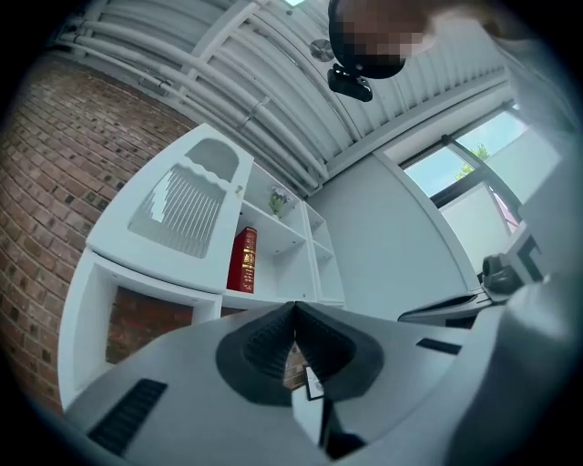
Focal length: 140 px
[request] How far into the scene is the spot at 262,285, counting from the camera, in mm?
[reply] 655 millimetres
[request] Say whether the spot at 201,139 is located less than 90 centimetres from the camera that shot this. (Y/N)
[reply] Y
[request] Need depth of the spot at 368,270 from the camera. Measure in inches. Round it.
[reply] 37 inches
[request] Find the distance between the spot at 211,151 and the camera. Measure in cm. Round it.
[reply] 44 centimetres
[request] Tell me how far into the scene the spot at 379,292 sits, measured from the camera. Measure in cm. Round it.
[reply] 83 centimetres
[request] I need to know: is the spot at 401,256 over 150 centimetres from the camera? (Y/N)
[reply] N
